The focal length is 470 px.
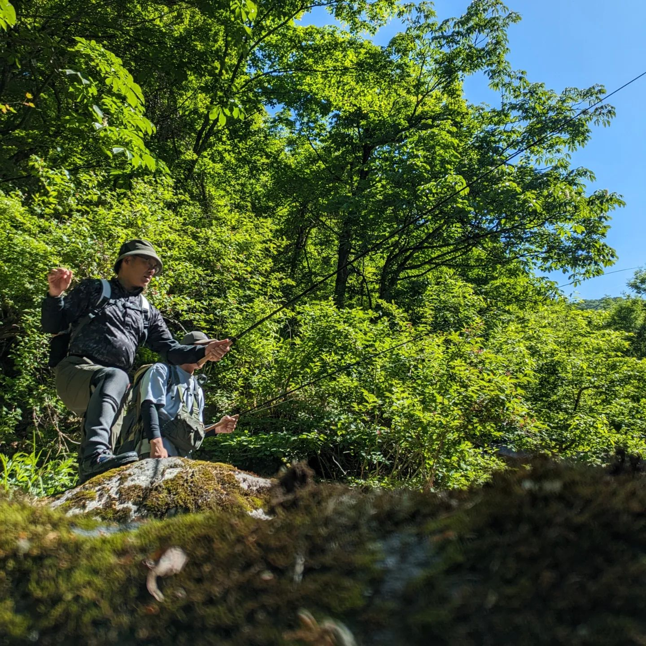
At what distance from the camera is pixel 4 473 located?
338 centimetres

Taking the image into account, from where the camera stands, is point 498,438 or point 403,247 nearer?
point 498,438

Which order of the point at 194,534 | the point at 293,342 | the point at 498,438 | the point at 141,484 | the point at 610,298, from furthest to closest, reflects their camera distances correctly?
the point at 610,298, the point at 293,342, the point at 498,438, the point at 141,484, the point at 194,534

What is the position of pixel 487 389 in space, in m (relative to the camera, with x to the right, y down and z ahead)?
(1.80, 0.72, 5.11)

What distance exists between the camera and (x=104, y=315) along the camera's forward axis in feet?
10.9

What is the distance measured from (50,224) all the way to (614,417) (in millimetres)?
9648

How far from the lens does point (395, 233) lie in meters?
4.00

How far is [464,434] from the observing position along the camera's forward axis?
5.16 meters

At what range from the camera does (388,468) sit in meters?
5.82

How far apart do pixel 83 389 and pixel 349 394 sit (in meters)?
4.16

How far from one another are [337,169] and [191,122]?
5681mm

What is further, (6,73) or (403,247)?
(403,247)

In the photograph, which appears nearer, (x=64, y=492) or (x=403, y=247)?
(x=64, y=492)

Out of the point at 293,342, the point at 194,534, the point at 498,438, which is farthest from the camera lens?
the point at 293,342

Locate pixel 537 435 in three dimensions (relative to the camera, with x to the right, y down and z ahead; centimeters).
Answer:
(289, 152, 630)

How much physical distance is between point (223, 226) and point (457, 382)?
8.51 m

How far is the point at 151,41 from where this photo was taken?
11969mm

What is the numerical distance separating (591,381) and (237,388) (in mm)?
6862

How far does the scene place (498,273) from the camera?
15.7 meters

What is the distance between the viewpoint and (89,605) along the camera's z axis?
1.00m

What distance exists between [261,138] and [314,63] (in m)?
3.53

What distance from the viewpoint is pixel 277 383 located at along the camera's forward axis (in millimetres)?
7953

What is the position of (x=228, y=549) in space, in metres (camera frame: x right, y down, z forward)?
(-0.22, 0.52, 1.06)
